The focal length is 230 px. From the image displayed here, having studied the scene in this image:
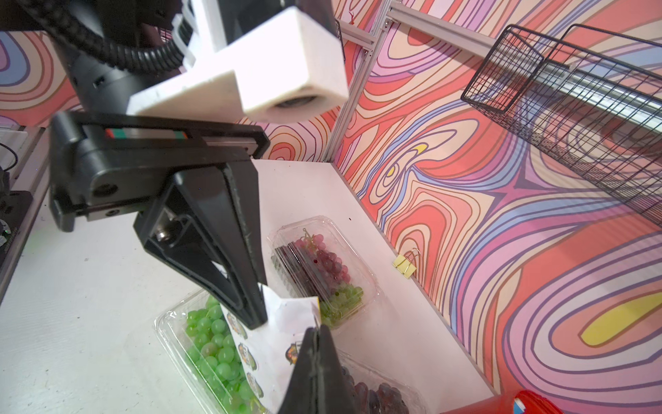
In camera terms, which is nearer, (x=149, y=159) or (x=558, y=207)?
(x=149, y=159)

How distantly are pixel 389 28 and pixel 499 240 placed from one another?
62.0cm

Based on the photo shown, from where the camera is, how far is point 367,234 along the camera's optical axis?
662 mm

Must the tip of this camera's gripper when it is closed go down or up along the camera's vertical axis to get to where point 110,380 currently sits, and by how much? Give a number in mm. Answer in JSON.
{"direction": "down", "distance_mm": 148}

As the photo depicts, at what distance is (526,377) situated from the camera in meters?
0.440

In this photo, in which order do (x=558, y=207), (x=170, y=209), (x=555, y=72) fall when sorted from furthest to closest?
(x=558, y=207) → (x=555, y=72) → (x=170, y=209)

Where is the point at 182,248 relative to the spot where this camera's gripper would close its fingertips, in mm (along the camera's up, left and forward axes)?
(27, 82, 43)

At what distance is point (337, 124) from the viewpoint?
33.36 inches

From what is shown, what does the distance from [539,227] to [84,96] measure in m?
0.613

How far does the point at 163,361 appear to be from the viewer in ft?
1.034

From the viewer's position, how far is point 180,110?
10.9 cm

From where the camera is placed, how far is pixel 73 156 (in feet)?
0.292

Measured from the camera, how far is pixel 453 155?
21.51 inches

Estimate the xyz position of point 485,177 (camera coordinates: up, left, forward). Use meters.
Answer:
(0.059, -0.355, 0.493)

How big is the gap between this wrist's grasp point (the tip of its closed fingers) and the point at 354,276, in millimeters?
422

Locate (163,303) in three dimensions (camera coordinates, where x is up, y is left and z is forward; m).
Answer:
(-0.141, 0.245, 0.363)

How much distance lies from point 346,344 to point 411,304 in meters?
0.204

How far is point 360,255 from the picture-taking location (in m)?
0.591

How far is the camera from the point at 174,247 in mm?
136

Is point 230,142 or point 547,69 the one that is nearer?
point 230,142

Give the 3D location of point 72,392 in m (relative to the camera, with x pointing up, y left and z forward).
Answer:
(-0.200, 0.285, 0.267)

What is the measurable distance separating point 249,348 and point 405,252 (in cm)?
59.1

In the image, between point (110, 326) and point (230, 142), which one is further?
point (110, 326)

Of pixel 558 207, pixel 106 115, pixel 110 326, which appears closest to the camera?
pixel 106 115

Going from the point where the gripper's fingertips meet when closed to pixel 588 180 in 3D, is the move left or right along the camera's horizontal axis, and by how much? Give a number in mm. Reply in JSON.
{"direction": "right", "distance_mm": 410}

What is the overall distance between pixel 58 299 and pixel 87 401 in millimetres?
141

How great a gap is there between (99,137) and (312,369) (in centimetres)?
10.9
